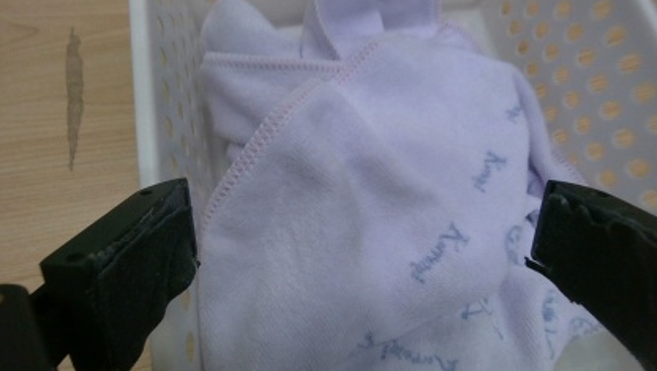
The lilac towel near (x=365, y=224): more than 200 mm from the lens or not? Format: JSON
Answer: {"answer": false}
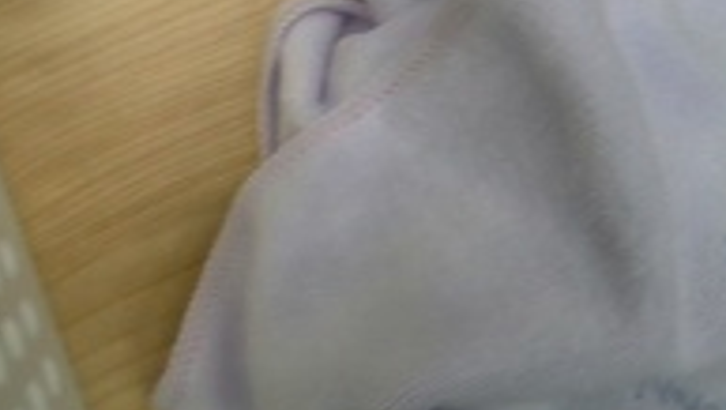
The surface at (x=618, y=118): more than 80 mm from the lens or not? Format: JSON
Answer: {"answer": true}
